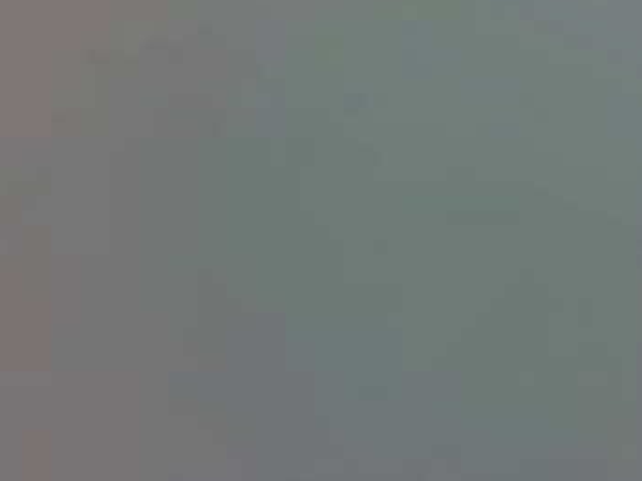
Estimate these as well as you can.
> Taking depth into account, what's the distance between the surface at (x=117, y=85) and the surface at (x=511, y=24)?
around 10.4 cm
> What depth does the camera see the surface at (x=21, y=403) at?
around 27.7 cm
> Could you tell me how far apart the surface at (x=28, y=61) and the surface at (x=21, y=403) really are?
around 8.5 cm
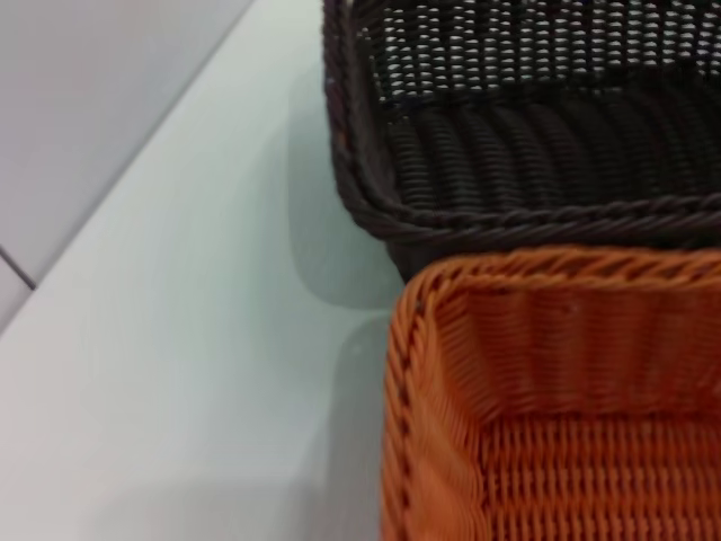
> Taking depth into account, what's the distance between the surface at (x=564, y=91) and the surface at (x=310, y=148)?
around 19.7 cm
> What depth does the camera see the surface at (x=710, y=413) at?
around 34.4 cm
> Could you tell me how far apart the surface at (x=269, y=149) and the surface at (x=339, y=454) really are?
around 23.8 cm
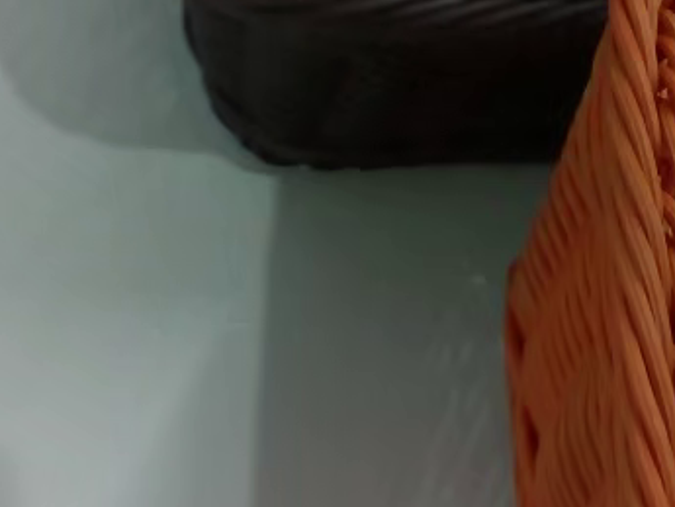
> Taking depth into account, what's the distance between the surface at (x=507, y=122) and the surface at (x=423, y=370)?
around 8.1 cm
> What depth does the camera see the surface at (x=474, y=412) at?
around 35.6 cm
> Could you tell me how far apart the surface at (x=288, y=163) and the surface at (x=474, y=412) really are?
around 9.7 cm
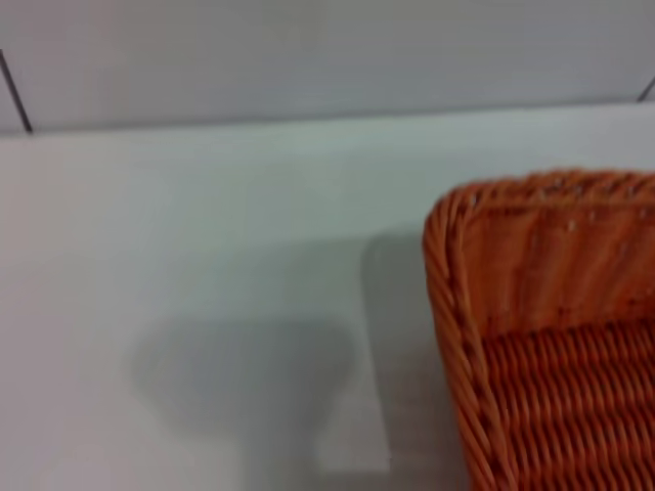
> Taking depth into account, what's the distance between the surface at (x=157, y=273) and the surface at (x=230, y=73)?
around 14.1 cm
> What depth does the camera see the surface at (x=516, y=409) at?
around 33.4 cm
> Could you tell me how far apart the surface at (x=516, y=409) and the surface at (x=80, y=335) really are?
around 24.2 cm
